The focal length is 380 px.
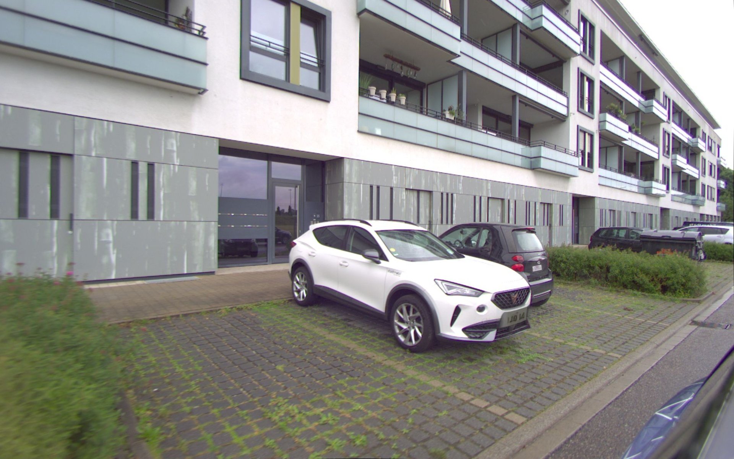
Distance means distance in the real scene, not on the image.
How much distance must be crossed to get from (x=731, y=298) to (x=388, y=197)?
9.07 meters

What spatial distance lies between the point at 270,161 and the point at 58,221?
5.42 meters

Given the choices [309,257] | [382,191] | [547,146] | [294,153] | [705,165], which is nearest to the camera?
[309,257]

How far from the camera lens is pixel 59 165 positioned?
752cm

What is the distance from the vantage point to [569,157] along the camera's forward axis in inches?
856

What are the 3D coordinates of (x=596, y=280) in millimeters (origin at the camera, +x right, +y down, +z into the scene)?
(5922, 1338, 9583)

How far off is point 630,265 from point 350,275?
7.61m

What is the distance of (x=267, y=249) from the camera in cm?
1143

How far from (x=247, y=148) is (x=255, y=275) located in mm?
3641

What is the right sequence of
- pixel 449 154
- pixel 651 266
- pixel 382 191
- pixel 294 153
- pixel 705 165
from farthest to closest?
pixel 705 165, pixel 449 154, pixel 382 191, pixel 294 153, pixel 651 266

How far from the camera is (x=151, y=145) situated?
8.41 metres

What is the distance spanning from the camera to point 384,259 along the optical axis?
5.20m

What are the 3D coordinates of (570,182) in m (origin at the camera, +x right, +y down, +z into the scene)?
(12.56, -2.50, 22.91)

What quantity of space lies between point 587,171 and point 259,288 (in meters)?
24.2

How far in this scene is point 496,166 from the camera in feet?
57.7

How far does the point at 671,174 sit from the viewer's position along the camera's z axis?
1555 inches

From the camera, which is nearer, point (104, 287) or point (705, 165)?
point (104, 287)

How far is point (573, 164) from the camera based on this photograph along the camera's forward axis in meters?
21.9

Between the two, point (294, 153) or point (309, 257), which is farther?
point (294, 153)

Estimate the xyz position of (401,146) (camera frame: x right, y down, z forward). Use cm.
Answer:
(142, -270, 1353)

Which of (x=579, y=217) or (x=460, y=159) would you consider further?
(x=579, y=217)

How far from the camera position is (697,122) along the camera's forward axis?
164ft

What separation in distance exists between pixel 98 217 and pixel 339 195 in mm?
6582
